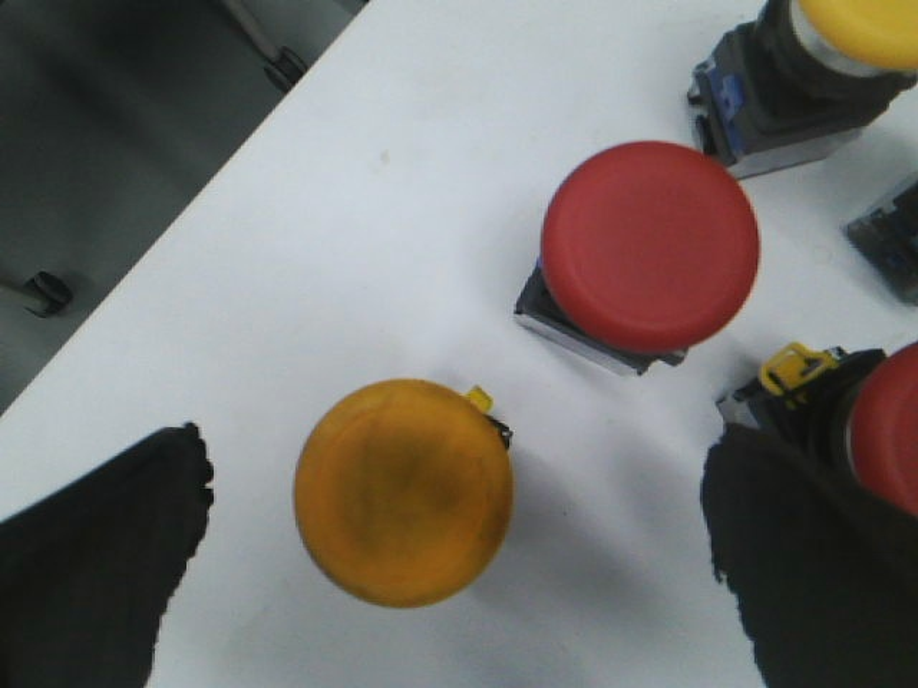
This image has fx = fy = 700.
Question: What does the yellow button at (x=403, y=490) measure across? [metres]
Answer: 0.037 metres

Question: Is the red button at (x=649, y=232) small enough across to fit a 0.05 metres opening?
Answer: yes

